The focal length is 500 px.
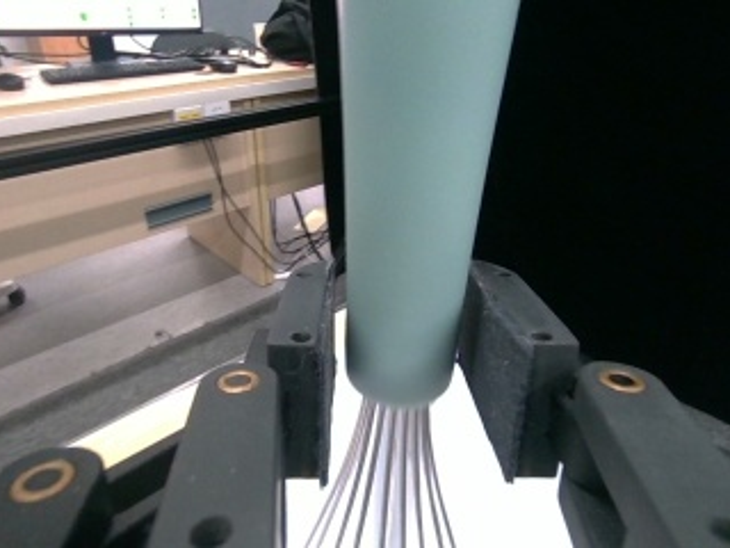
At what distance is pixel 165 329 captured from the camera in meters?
1.667

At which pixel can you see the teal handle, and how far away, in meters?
[416,195], 0.076 meters

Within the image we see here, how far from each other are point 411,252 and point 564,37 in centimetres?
79.6

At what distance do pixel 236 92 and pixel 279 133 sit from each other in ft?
0.866

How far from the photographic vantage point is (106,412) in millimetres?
1356

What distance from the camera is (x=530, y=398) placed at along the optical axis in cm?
7.7

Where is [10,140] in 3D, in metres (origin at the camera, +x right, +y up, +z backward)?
(-0.835, 0.314, -1.125)

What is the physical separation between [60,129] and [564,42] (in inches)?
44.60

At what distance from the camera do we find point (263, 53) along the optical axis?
5.822ft

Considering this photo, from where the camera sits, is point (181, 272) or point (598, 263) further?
point (181, 272)

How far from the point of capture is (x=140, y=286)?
6.215 feet

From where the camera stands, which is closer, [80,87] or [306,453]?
[306,453]

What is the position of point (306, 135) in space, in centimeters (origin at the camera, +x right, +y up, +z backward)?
(-21.1, 49.4, -176.7)

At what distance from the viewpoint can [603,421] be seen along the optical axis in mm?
63

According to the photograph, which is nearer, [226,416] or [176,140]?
[226,416]

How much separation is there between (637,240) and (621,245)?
0.025m

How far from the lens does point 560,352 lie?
0.076 m

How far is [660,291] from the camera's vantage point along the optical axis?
77.5 cm
